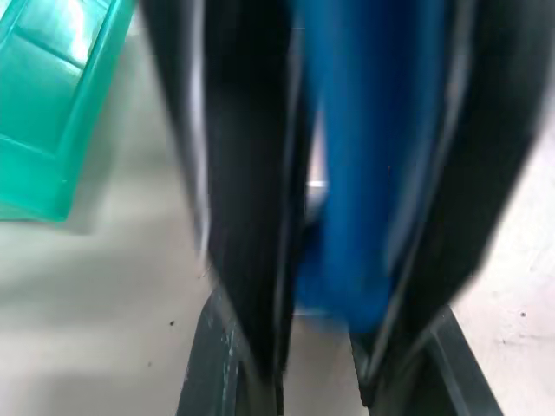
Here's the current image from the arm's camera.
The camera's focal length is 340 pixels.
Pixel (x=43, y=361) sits 9.7 cm from the camera.
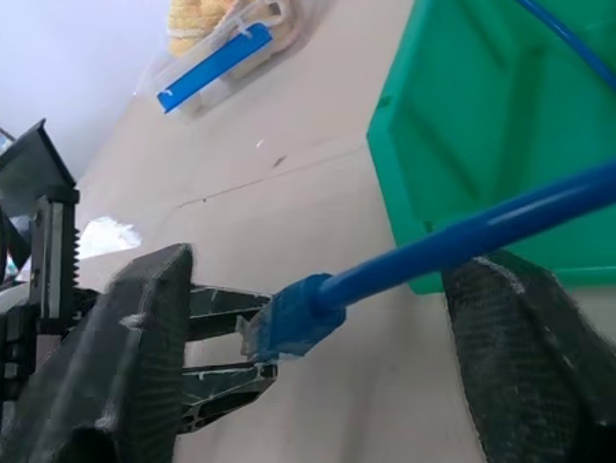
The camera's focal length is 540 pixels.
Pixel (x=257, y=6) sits 48.7 cm from the camera.
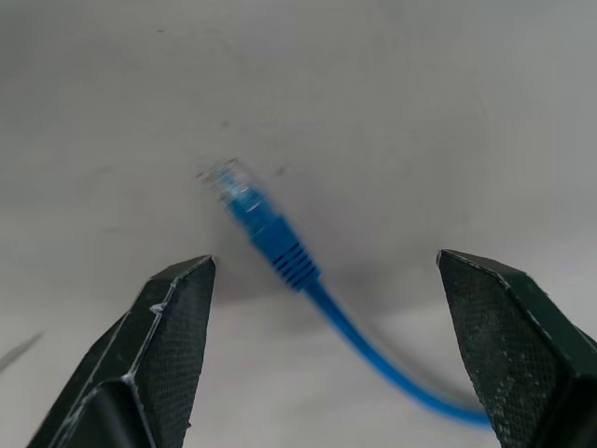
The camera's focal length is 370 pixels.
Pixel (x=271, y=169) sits 10.4 cm from the camera.
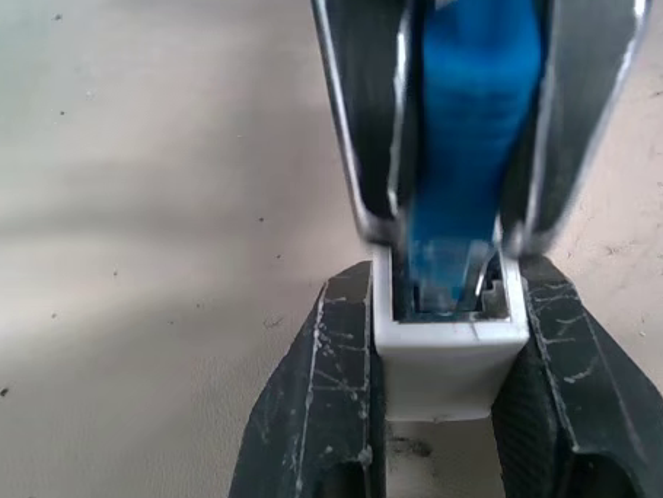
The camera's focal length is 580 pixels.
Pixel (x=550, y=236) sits 7.0 cm from the camera.
